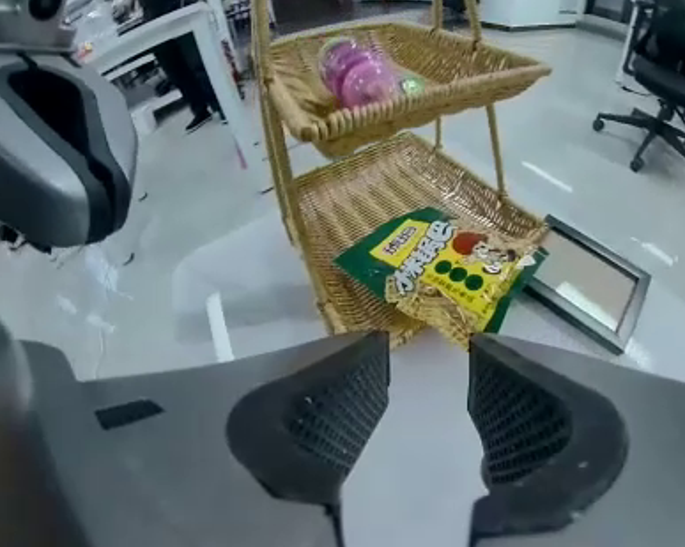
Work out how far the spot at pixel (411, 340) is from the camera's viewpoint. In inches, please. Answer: 10.3 in
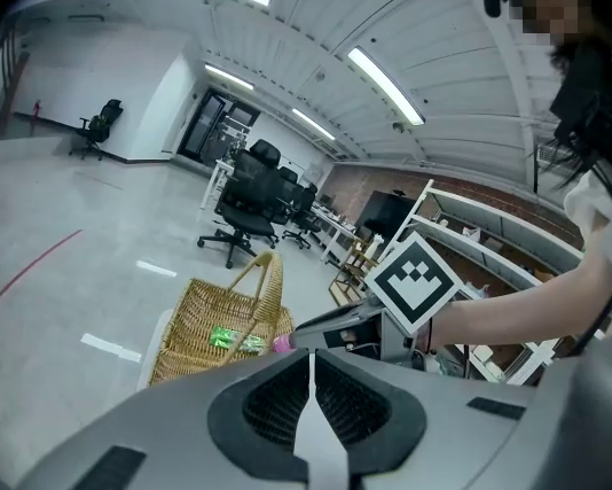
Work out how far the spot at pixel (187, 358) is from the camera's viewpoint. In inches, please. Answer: 5.8 in
